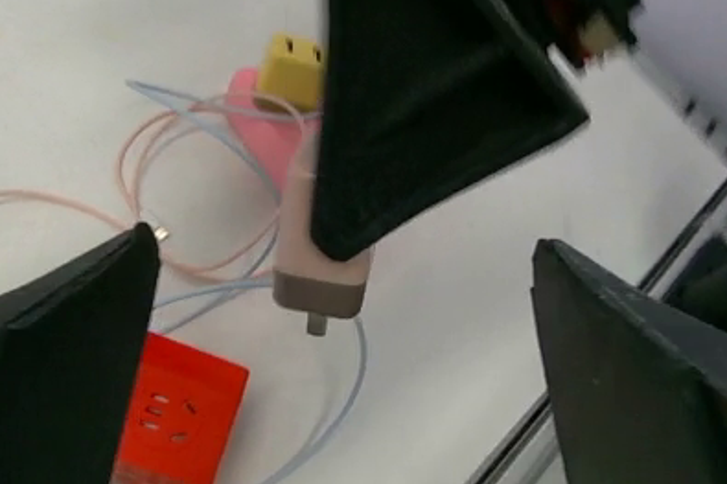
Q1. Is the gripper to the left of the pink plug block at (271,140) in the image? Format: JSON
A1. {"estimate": false}

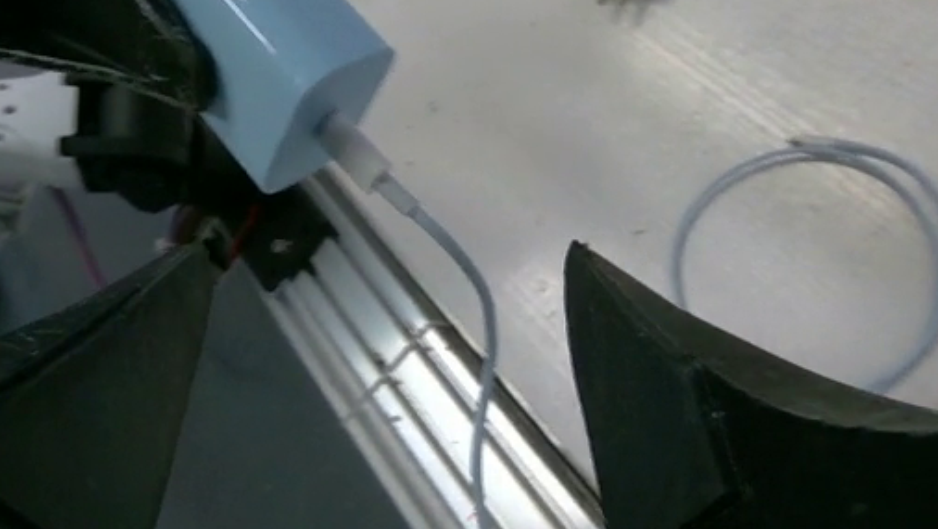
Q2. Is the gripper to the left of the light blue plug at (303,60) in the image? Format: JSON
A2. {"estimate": false}

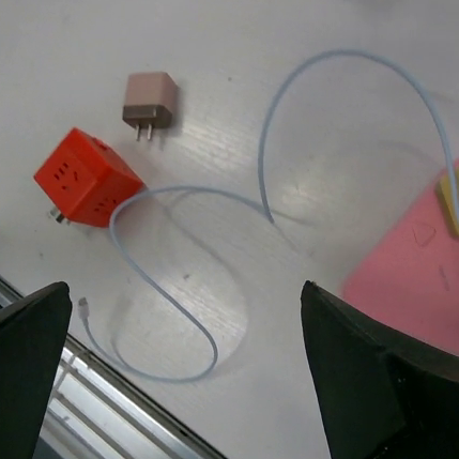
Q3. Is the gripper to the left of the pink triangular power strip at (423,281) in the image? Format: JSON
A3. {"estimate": true}

